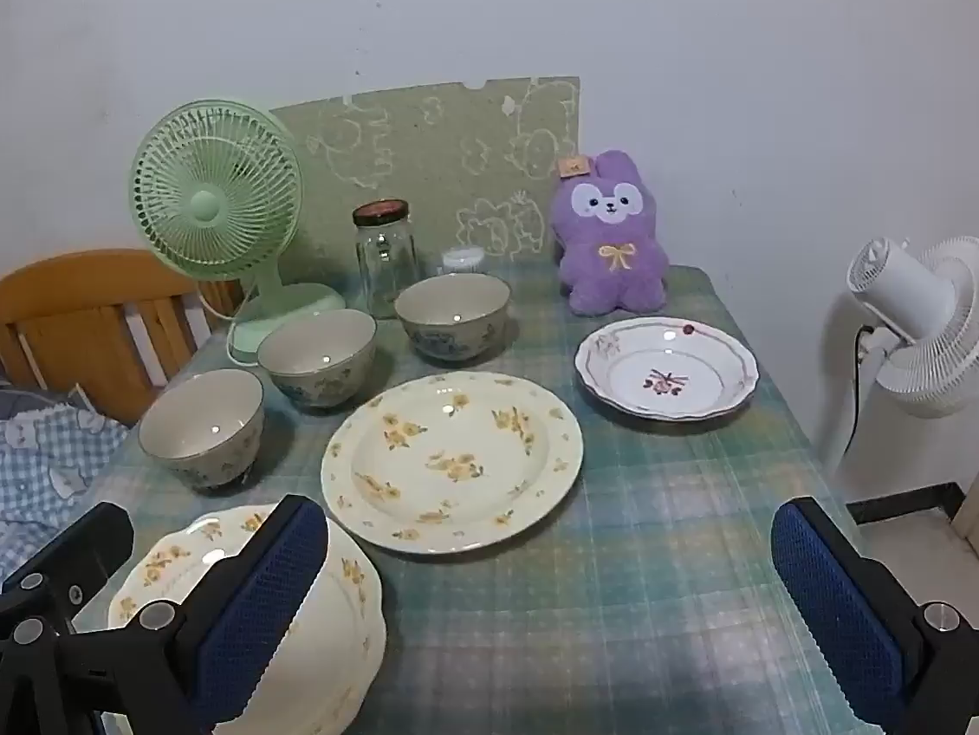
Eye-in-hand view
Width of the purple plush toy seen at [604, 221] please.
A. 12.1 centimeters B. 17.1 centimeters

A.

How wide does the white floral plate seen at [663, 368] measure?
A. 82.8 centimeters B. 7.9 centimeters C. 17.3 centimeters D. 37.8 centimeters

C.

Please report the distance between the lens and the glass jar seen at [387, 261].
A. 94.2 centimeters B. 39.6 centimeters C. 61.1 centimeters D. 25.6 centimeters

C.

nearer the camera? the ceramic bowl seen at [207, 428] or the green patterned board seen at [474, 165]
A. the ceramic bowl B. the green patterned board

A.

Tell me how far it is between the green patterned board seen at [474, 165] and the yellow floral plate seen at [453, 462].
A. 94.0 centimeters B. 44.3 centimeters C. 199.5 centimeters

B.

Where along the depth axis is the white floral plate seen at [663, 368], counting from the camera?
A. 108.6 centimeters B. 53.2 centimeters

B.

